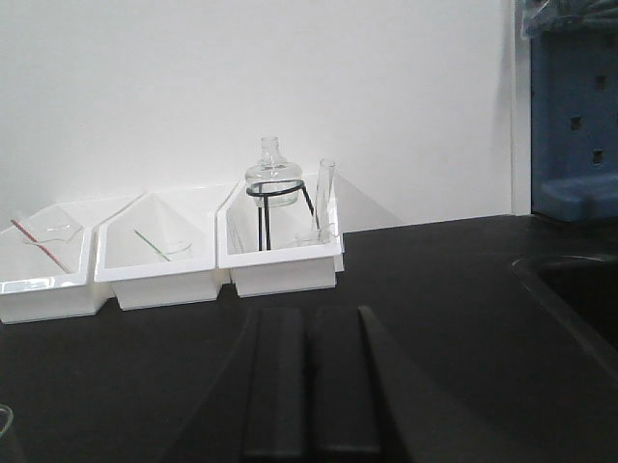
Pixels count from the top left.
<question>Is the dark recessed basin near (570, 290) nearer to the point the photo was taken from than the point at (407, 24)?
a. Yes
b. No</question>
<answer>a.</answer>
<question>Is the point at (255, 286) nearer to the point the photo was taken from than the point at (394, 80)?
a. Yes
b. No</question>
<answer>a.</answer>
<question>Report the depth value at the point at (540, 121).
a. 75.4 cm
b. 137.6 cm</question>
<answer>a.</answer>
<question>Can you tell how far the point at (243, 96) is from the camera?
a. 352.2 cm
b. 128.8 cm
c. 77.8 cm
d. 213.0 cm</question>
<answer>c.</answer>
<question>How far is the point at (444, 238) from where the picture was taken?
a. 74.8 cm
b. 164.6 cm
c. 34.0 cm</question>
<answer>a.</answer>
